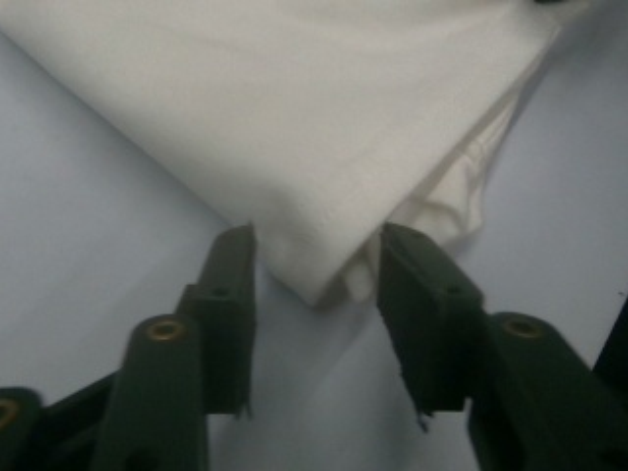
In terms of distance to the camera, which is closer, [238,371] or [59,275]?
[238,371]

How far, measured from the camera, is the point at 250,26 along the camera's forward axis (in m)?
0.134

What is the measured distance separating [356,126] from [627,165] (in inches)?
4.21

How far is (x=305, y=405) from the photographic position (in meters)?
0.109

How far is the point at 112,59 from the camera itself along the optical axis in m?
0.108

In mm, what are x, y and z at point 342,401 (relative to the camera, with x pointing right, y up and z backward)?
(7, -43, -111)

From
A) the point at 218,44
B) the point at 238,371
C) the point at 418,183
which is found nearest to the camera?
the point at 238,371

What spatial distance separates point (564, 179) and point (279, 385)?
114mm

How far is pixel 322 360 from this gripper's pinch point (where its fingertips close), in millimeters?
26

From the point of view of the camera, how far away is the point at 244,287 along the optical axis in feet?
0.245

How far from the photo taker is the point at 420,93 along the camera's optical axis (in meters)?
0.112

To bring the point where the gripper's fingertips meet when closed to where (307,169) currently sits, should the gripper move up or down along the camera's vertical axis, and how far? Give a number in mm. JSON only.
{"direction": "up", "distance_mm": 22}

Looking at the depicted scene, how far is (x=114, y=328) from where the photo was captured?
0.365 feet

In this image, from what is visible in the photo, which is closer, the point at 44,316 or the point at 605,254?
the point at 44,316

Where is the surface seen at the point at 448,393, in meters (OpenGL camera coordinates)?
(0.022, -0.026, -0.072)

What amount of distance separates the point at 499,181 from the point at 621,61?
80 millimetres

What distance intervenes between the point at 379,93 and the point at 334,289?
5.4 cm

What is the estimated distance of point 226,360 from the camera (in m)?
0.071

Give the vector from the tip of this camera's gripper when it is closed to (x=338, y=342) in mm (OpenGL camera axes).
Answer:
(7, -22, -3)

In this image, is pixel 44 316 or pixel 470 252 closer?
pixel 44 316

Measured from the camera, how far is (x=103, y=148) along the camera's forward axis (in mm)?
135

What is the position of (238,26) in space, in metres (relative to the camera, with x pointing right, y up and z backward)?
(-0.024, 0.066, -0.133)

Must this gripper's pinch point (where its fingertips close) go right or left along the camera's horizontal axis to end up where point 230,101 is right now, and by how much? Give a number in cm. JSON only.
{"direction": "left", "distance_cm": 2.0}

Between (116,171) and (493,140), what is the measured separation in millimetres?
112

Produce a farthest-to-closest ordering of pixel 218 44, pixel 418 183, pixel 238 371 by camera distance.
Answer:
pixel 218 44, pixel 418 183, pixel 238 371

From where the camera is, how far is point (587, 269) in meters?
0.134
